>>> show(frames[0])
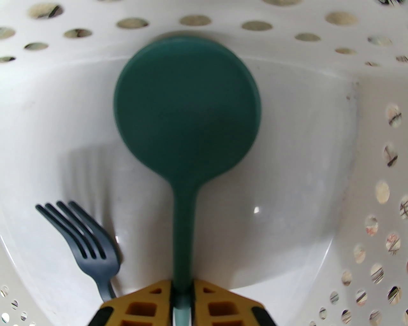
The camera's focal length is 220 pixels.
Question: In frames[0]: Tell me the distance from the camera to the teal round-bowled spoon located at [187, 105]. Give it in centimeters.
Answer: It's roughly 5.8 centimetres from the lens.

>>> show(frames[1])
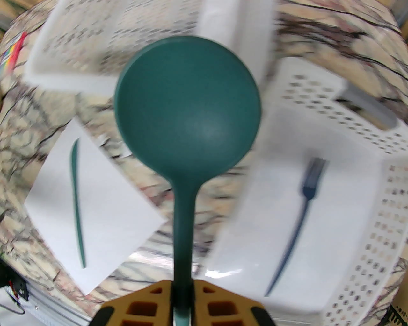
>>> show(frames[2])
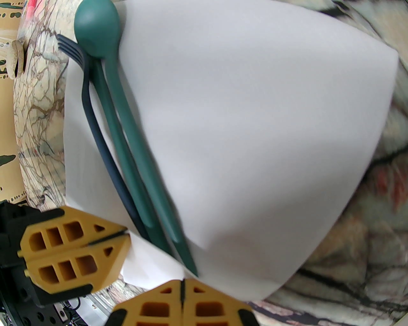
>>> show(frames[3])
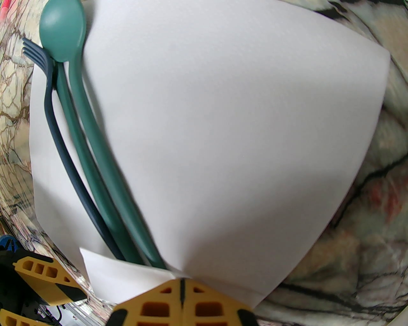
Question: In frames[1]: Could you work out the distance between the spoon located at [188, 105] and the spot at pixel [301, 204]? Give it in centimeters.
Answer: It's about 20.8 centimetres.

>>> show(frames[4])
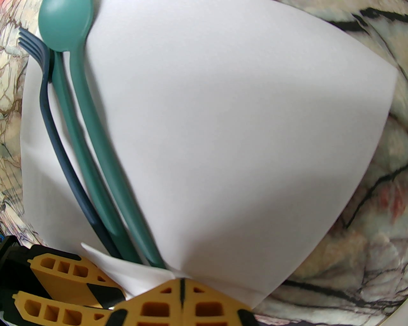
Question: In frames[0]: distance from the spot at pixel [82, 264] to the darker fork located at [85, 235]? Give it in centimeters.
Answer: I get 1.8 centimetres.

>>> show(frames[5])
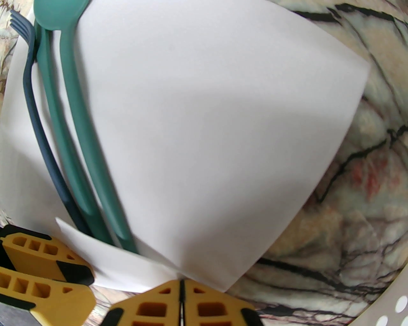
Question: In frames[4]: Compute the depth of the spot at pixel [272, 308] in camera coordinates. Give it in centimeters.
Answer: 7.5 centimetres from the camera.

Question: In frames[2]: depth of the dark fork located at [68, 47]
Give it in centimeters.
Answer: It's about 10.9 centimetres away.

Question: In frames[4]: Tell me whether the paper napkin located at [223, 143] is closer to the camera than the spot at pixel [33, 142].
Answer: Yep

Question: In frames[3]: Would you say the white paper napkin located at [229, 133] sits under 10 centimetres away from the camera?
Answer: Yep

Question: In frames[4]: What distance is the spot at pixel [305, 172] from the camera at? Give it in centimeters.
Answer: Depth: 5.8 centimetres.

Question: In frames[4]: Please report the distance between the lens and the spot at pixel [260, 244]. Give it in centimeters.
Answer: 7.1 centimetres or so.

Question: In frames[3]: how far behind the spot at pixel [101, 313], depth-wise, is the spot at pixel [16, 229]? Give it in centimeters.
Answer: About 14.2 centimetres further away.

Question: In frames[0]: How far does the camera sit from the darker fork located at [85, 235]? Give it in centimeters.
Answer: That's 7.7 centimetres.

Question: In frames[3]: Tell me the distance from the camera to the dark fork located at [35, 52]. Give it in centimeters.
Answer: The dark fork located at [35, 52] sits about 9.2 centimetres away.

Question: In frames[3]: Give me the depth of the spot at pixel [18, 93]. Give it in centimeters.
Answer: That's 15.3 centimetres.

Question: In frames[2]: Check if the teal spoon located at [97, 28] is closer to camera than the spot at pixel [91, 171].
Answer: Yep

